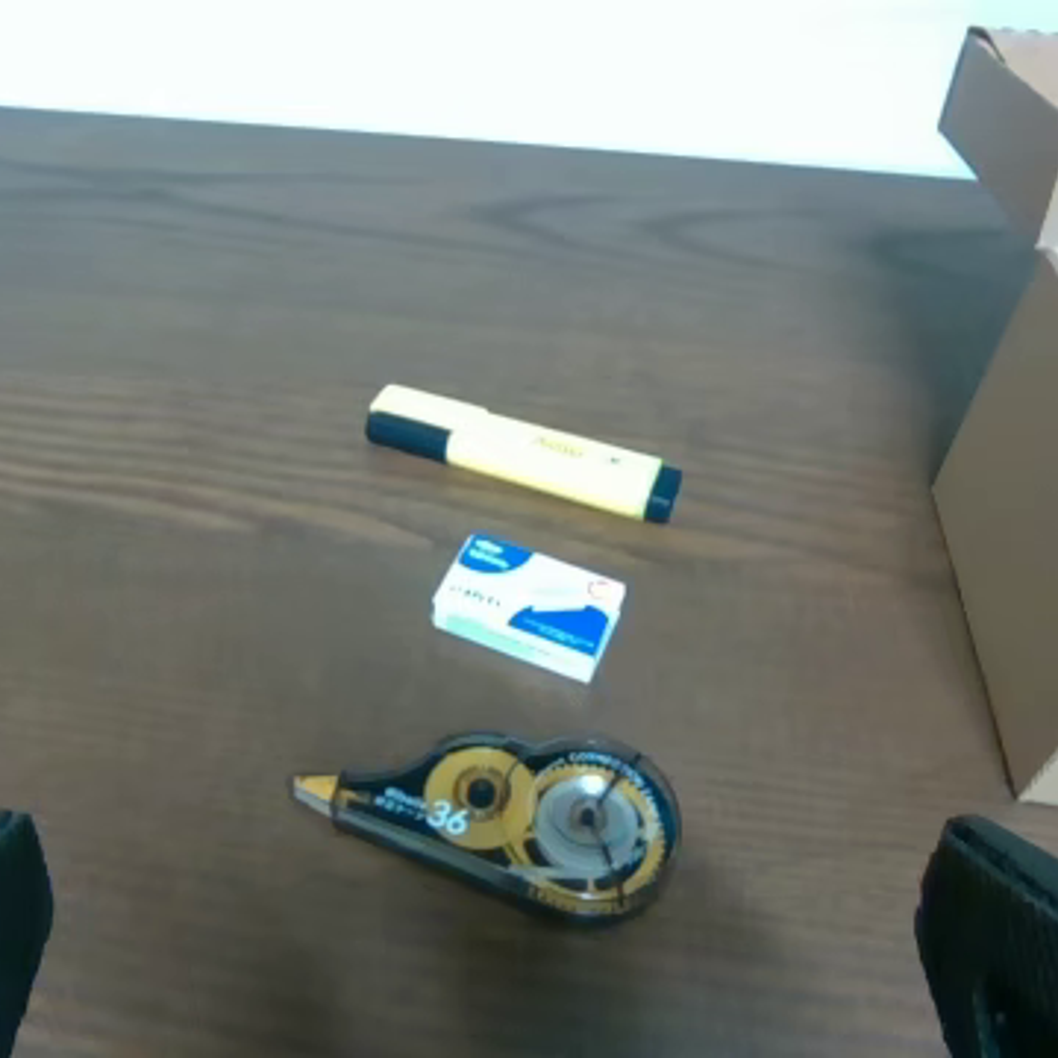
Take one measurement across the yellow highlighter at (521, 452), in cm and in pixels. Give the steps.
Physical span ≈ 11.6 cm
Endpoints: (369, 408), (674, 496)
Span in pixels = sqrt((674 - 369)^2 + (496 - 408)^2) = 317 px
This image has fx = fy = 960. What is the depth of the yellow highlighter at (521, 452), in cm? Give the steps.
Depth = focal length * physical span / span in pixels = 960 * 11.6 / 317 = 35.1 cm
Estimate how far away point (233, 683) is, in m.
0.281
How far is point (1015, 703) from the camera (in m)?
0.277
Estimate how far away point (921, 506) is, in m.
0.352
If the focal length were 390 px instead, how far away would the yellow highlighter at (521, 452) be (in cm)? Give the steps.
Depth = focal length * physical span / span in pixels = 390 * 11.6 / 317 = 14.3 cm
